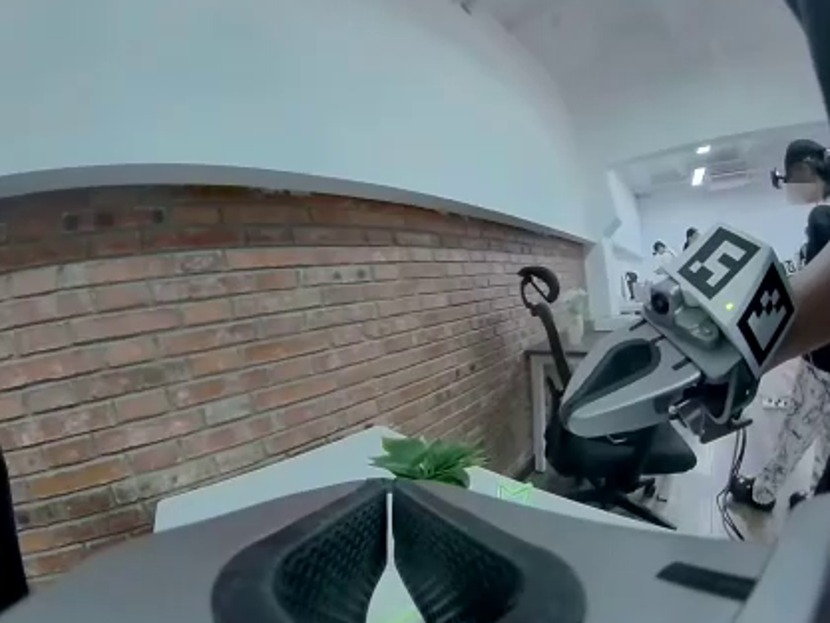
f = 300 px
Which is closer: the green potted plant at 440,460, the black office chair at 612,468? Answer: The green potted plant
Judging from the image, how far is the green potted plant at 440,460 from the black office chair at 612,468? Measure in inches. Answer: ~39.1 in
